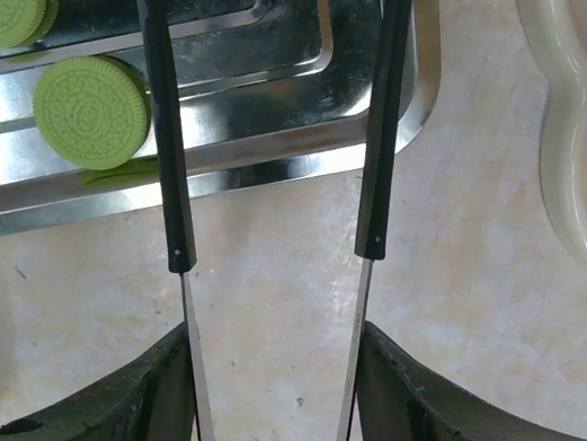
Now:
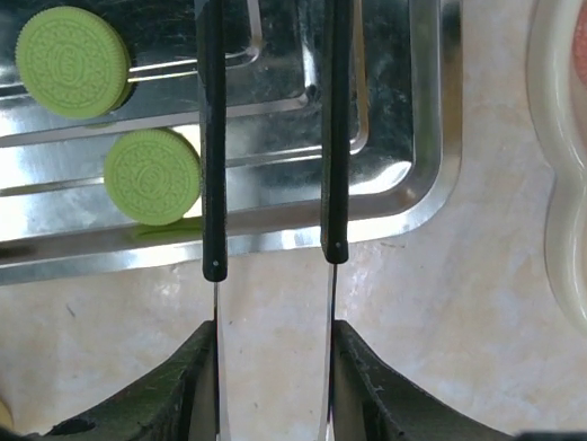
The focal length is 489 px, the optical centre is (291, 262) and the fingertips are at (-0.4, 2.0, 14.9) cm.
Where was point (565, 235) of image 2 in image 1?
[562, 155]
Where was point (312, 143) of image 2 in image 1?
[270, 63]
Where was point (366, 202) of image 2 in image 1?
[338, 128]
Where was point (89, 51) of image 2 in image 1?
out of view
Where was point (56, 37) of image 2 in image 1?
out of view
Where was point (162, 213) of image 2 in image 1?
[106, 155]
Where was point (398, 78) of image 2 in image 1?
out of view
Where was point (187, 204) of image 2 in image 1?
[134, 143]
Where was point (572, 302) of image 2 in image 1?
[573, 231]
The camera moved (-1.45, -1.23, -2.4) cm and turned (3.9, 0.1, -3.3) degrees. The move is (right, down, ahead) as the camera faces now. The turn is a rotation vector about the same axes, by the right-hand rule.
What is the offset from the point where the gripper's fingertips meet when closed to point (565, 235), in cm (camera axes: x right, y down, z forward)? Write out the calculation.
In image 1: (562, 155)
Lens distortion: small
With the camera's turn undone = (562, 155) rotated by (-3.9, -0.1, 3.3) degrees = (563, 205)
Parallax in y = 205 − 235 = -30 px
Pixels from centre = 205 − 262 = -57 px
Depth = (focal length × move down − pixels from centre × move ahead) ÷ parallax = (489 × (-1.23) − (-57) × (-2.4)) ÷ (-30) = (-601.47 − 136.8) ÷ (-30) = -738.27 ÷ (-30) = 24.6 cm
Right of the camera = (x − centre x) × depth ÷ focal length = (565 − 291) × 24.6 ÷ 489 = 13.8 cm
Down from the camera = (y − centre y) × depth ÷ focal length = (235 − 262) × 24.6 ÷ 489 = -1.4 cm
From the fingertips = (right, down, depth) − fingertips = (13.8, -1.4, 24.6) − (-0.4, 2.0, 14.9) = (14.2, -3.4, 9.7) cm
Between the fingers? no
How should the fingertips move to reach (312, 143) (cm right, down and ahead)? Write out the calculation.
In image 1: (270, 63)
Lens distortion: small
With the camera's turn undone = (270, 63) rotated by (-3.9, -0.1, 3.3) degrees = (280, 100)
Parallax in y = 100 − 143 = -43 px
Pixels from centre = 100 − 262 = -162 px
Depth = (focal length × move down − pixels from centre × move ahead) ÷ parallax = (489 × (-1.23) − (-162) × (-2.4)) ÷ (-43) = (-601.47 − 388.8) ÷ (-43) = -990.27 ÷ (-43) = 23.0 cm
Right of the camera = (x − centre x) × depth ÷ focal length = (312 − 291) × 23.0 ÷ 489 = 1.0 cm
Down from the camera = (y − centre y) × depth ÷ focal length = (143 − 262) × 23.0 ÷ 489 = -5.6 cm
From the fingertips = (right, down, depth) − fingertips = (1.0, -5.6, 23.0) − (-0.4, 2.0, 14.9) = (1.4, -7.6, 8.1) cm
Between the fingers? no
